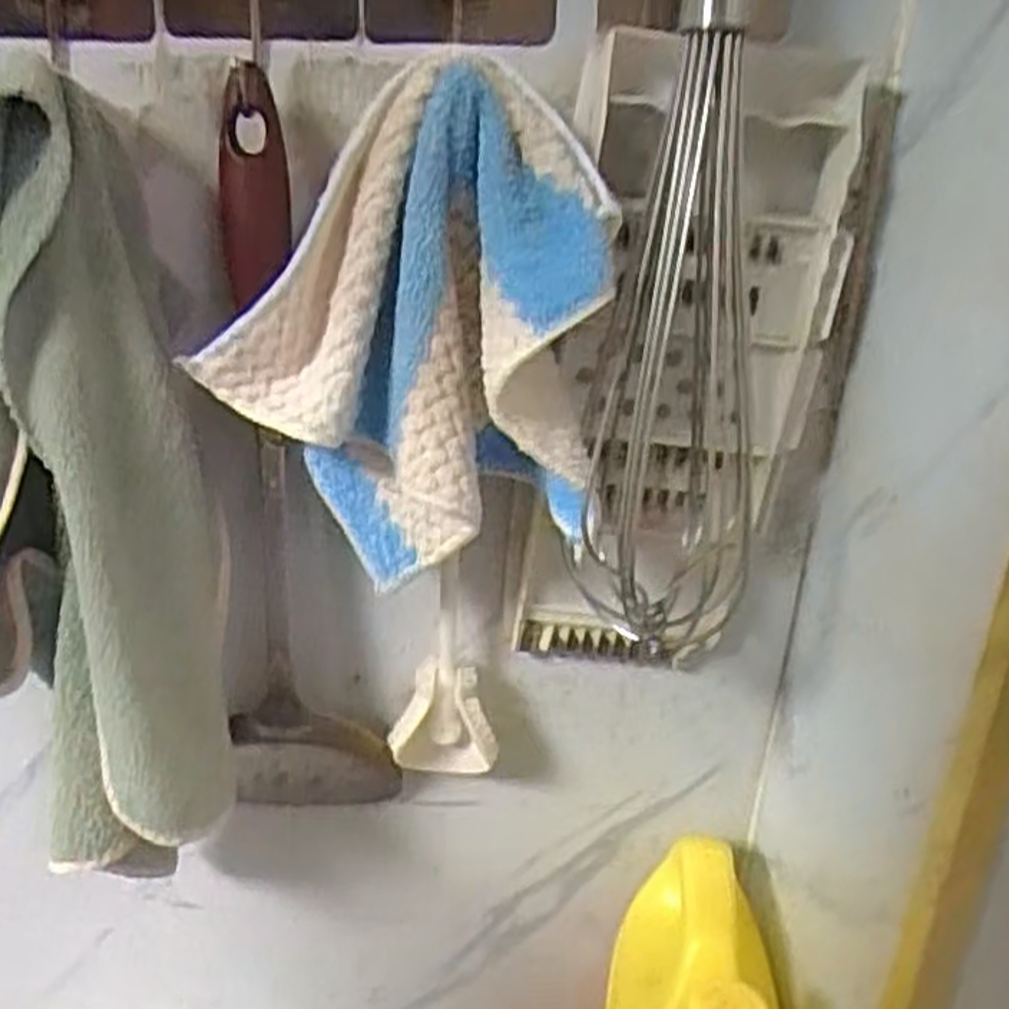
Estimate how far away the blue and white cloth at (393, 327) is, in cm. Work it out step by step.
Edge pixels: (309, 222), (581, 529)
Actual size: about 14.8 cm
Apparent size = sqrt((581 - 309)^2 + (529 - 222)^2) = 410 px
Focal length: about 1070 px
Depth = focal length * actual size / apparent size = 1070 * 14.8 / 410 = 38.6 cm
